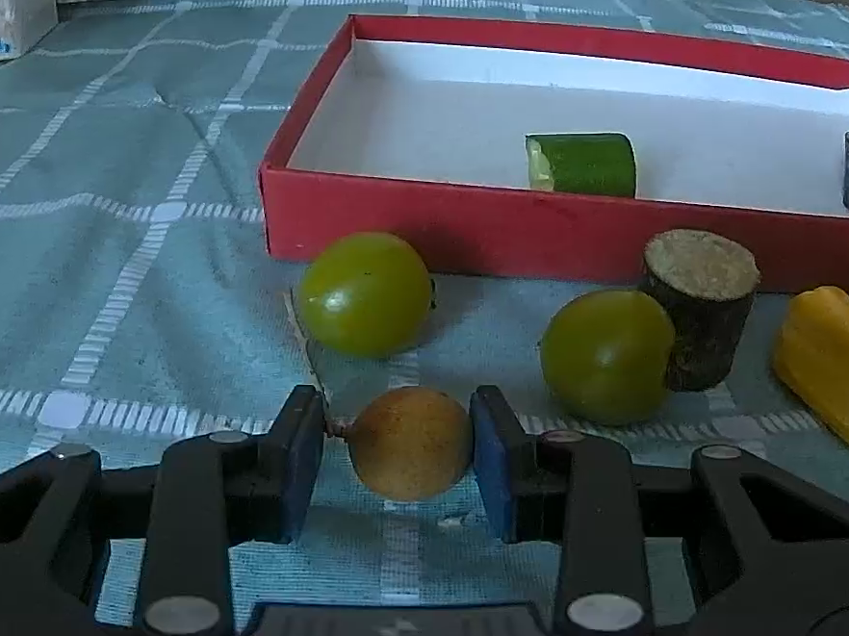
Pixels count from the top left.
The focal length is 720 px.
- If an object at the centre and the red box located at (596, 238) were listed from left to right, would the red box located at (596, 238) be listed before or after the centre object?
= after
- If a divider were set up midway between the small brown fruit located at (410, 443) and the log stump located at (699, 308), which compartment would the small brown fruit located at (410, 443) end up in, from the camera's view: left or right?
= left
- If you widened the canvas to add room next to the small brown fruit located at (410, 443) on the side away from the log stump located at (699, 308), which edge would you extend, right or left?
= left
